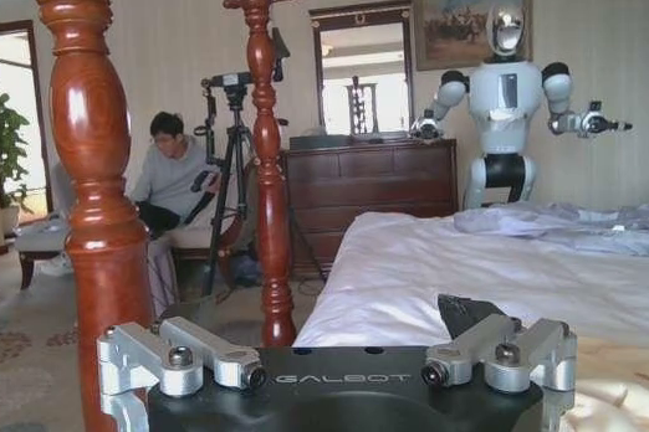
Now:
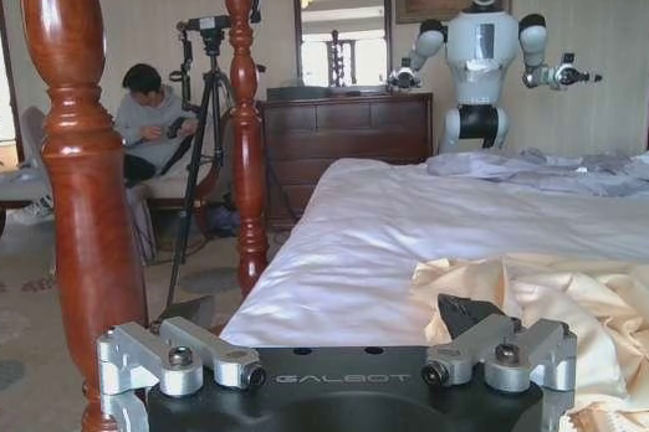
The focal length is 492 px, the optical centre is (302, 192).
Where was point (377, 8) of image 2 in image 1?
[397, 52]
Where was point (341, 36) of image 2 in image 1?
[362, 80]
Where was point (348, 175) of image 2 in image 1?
[374, 232]
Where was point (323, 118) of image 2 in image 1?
[346, 166]
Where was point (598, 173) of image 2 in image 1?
[636, 231]
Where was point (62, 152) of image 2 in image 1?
[86, 247]
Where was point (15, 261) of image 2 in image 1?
[41, 313]
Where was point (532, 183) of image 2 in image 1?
[566, 241]
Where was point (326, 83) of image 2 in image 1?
[348, 129]
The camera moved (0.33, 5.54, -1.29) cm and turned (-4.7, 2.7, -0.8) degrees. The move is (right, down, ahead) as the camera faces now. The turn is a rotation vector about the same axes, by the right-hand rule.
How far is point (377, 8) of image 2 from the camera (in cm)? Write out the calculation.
Same point in image 1: (397, 52)
Lens distortion: small
With the camera's turn undone = (397, 52) rotated by (4.7, -2.7, 0.8) degrees = (378, 10)
Disparity in y = 10 − 8 = 2 px, too small to triangulate
Depth ≈ 351.5 cm
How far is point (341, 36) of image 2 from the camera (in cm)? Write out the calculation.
Same point in image 1: (362, 80)
Lens distortion: small
With the camera's turn undone = (362, 80) rotated by (4.7, -2.7, 0.8) degrees = (342, 38)
Disparity in y = 38 − 36 = 2 px, too small to triangulate
Depth ≈ 358.3 cm
